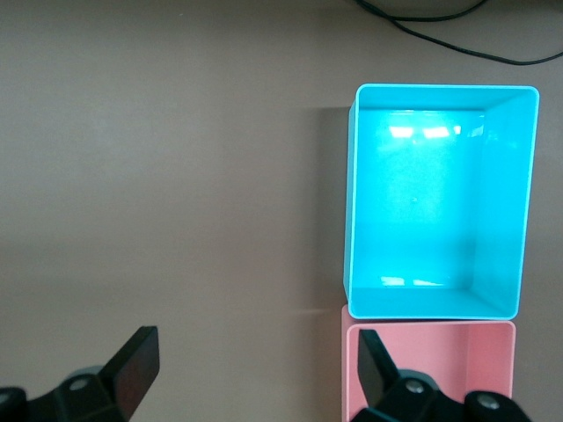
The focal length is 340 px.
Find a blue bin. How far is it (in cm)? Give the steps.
Position in the image: (351, 202)
Edge pixels: (437, 318), (444, 85)
Size in pixels = sqrt((444 - 437)^2 + (318 - 85)^2) = 233 px
Real size ≈ 32.0 cm
Depth = focal length * real size / size in pixels = 340 * 32.0 / 233 = 46.7 cm
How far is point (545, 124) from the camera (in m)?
0.546
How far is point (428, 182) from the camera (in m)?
0.556
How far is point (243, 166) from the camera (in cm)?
55.7
